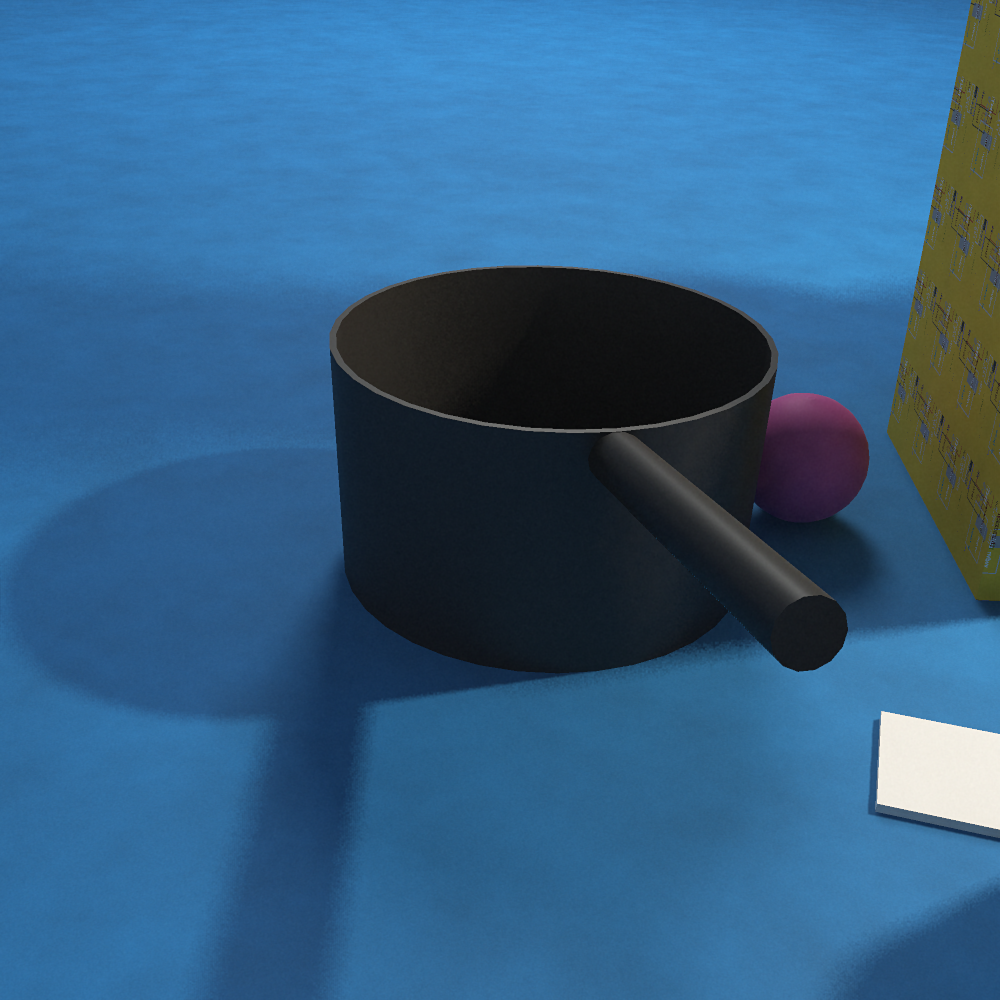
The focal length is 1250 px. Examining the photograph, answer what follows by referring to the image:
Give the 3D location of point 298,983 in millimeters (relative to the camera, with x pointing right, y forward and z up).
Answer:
(-63, 390, -150)

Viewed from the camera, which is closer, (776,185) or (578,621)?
(578,621)

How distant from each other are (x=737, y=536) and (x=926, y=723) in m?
0.189

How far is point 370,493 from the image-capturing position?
534 mm

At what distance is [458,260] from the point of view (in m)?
1.019

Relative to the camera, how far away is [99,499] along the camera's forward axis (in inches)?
25.80

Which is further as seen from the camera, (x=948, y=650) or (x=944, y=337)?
(x=944, y=337)

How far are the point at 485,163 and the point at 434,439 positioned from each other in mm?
872

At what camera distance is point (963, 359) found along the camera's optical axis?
2.047ft

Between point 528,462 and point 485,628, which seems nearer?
point 528,462

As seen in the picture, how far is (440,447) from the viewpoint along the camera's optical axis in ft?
1.615

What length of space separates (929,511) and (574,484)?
26.8 centimetres

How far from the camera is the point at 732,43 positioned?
80.26 inches

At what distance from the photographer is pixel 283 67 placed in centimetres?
174.3

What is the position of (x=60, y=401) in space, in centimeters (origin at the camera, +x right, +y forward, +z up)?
(-26.7, 76.0, 6.0)

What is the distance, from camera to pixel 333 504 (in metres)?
0.658

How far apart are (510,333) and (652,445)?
0.197 m
